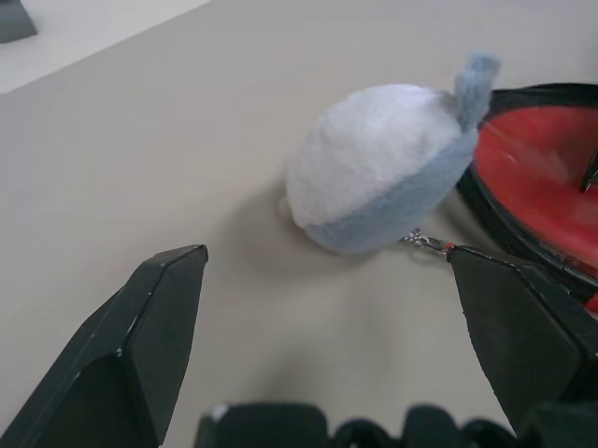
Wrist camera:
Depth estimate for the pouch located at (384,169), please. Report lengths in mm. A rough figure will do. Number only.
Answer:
128
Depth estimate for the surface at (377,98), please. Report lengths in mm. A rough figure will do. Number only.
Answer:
138
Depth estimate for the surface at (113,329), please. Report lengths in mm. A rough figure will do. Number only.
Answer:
61
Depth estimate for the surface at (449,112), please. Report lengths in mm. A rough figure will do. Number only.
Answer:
128
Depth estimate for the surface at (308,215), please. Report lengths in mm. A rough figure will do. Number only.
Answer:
148
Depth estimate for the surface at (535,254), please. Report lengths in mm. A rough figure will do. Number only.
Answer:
164
